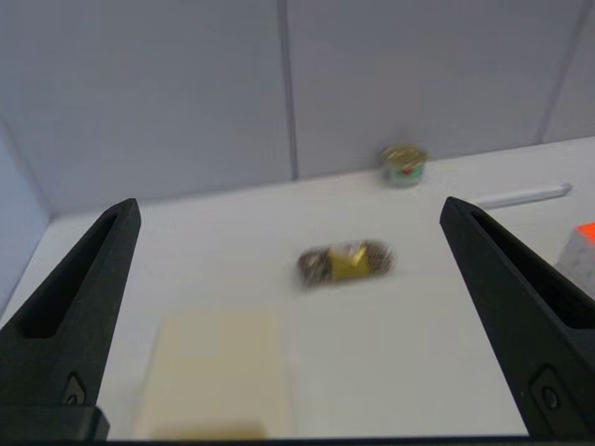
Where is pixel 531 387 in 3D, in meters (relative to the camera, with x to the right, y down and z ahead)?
(0.047, 0.033, 0.084)

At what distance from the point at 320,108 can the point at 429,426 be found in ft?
1.41

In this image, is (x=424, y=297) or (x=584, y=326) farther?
(x=424, y=297)

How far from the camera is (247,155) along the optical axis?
61.9cm

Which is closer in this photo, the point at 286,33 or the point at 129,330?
the point at 129,330

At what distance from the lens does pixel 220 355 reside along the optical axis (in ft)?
0.99

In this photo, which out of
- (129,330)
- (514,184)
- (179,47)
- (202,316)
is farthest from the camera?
(514,184)

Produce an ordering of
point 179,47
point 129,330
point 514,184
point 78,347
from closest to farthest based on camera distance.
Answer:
point 78,347, point 129,330, point 179,47, point 514,184

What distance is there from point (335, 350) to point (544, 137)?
54.0 centimetres

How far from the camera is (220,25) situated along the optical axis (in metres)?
0.50

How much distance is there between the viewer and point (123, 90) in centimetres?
52.3

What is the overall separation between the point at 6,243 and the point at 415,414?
53.4 cm

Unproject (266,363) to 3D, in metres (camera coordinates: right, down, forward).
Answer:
(-0.024, 0.104, 0.295)

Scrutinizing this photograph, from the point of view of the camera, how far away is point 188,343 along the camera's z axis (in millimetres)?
313

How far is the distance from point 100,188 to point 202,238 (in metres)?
0.20

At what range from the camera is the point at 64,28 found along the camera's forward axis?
46.5cm

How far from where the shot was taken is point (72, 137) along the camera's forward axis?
0.55 m

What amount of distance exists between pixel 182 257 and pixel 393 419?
1.059 ft

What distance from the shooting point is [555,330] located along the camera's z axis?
77 mm

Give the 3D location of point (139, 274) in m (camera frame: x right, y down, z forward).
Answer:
(-0.208, 0.067, 0.510)

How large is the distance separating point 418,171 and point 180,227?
0.36 metres

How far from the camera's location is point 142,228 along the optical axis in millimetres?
585

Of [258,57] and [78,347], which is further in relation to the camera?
[258,57]
